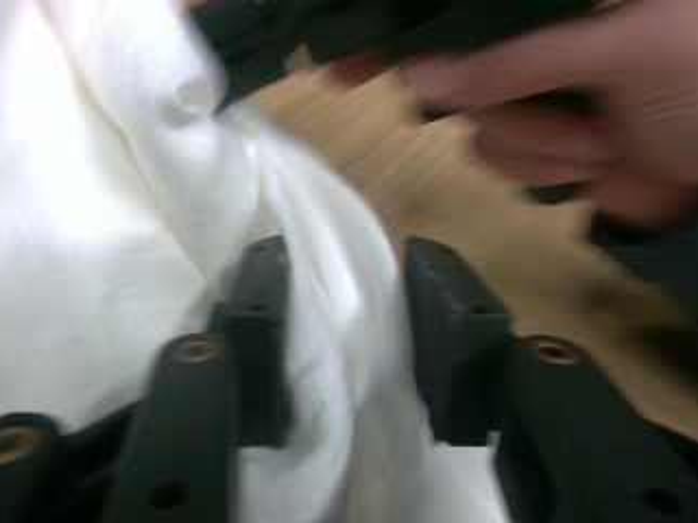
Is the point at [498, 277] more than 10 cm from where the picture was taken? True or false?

true

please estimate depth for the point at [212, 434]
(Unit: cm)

5.5 cm

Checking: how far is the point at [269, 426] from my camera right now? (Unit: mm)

80 mm

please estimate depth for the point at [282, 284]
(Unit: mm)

86 mm

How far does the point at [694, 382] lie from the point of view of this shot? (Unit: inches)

9.0 in

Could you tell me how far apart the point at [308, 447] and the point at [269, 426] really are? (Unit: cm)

1.5 cm

